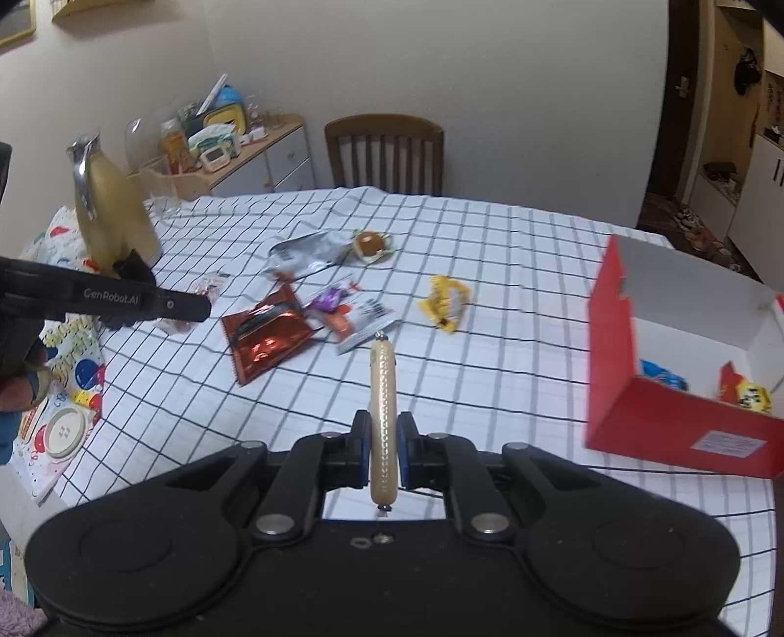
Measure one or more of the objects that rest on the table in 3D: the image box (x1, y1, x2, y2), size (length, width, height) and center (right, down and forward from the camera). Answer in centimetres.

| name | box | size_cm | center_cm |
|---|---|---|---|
| brown packaged snack | [221, 283, 314, 385] | [9.3, 7.2, 4.5] | [-13.9, 1.6, 38.4] |
| yellow candy wrapper | [418, 275, 470, 332] | [5.7, 4.6, 4.3] | [6.0, -1.8, 40.3] |

